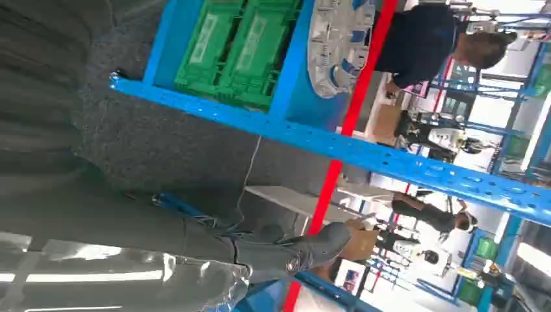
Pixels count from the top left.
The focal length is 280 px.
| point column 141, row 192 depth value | 46.3in |
